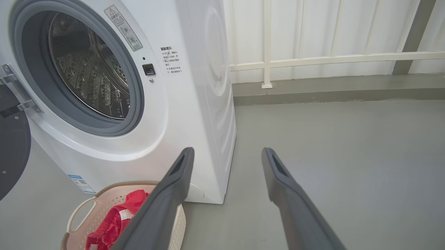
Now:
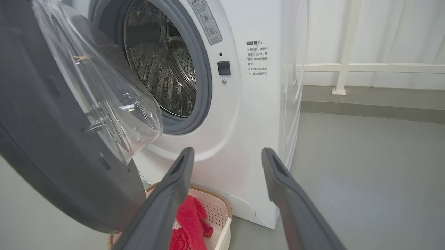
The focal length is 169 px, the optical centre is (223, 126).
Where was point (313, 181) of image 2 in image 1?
[251, 160]
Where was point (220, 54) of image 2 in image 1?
[143, 58]
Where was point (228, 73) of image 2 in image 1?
[153, 73]
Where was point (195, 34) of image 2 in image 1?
[119, 42]
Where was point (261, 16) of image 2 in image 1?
[167, 28]
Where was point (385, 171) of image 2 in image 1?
[303, 142]
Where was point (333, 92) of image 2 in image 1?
[262, 86]
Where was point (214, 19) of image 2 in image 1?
[133, 30]
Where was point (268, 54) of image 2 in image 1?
[178, 56]
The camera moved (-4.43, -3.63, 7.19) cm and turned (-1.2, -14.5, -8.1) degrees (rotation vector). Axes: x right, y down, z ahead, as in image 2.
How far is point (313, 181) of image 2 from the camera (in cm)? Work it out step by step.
In image 1: (251, 160)
Lens distortion: small
Corrected for the turn = (251, 160) rotated by (1.2, 14.5, 8.1) degrees = (292, 166)
Shift in x = 292 - 313 = -21 px
Pixels from centre = 292 - 223 = 69 px
Depth = (focal length × move right - pixels from centre × move ahead) / shift = (169 × (-4.43) - 69 × 7.19) / (-21) = (-748.67 - 496.11) / (-21) = -1244.78 / (-21) = 59.3 cm
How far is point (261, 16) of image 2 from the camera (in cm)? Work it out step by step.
In image 1: (167, 28)
Lens distortion: small
Corrected for the turn = (167, 28) rotated by (1.2, 14.5, 8.1) degrees = (225, 23)
Shift in x = 225 - 261 = -36 px
Pixels from centre = 225 - 223 = 2 px
Depth = (focal length × move right - pixels from centre × move ahead) / shift = (169 × (-4.43) - 2 × 7.19) / (-36) = (-748.67 - 14.38) / (-36) = -763.05 / (-36) = 21.2 cm
